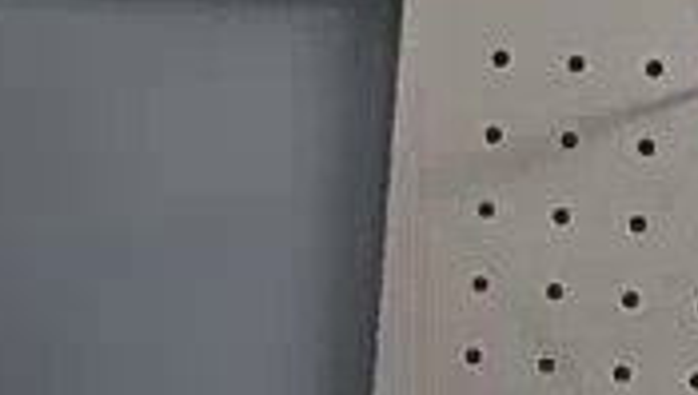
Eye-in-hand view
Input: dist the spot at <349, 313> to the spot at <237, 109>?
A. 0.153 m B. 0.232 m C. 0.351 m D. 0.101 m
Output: D. 0.101 m
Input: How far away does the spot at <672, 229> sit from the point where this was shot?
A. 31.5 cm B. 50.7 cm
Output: A. 31.5 cm
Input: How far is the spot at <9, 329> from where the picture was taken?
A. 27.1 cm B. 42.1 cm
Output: B. 42.1 cm
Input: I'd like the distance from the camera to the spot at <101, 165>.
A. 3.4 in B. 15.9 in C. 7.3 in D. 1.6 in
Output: B. 15.9 in
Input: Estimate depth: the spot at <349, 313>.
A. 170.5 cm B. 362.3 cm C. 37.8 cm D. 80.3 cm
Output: C. 37.8 cm
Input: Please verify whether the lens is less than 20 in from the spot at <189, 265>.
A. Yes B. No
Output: A. Yes
